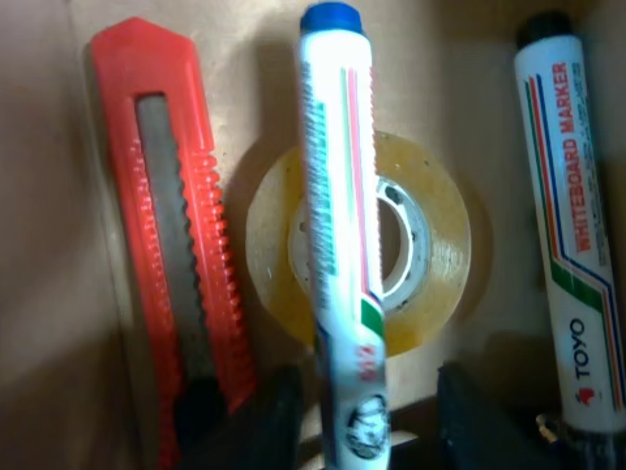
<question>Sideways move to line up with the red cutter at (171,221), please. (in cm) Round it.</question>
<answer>Looks like 5 cm left.</answer>
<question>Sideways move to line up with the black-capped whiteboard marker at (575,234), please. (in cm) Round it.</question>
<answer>Looks like 5 cm right.</answer>
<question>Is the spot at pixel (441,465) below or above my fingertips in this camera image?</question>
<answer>The spot at pixel (441,465) appears below the fingertips in the camera image.</answer>
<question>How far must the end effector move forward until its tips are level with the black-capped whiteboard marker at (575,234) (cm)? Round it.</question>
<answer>It's 2 cm.</answer>
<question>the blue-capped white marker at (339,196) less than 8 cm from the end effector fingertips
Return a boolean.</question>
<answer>true</answer>
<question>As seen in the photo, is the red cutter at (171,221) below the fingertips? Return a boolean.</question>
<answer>False.</answer>
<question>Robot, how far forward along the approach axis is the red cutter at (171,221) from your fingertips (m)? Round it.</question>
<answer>0.03 m from the fingertips.</answer>
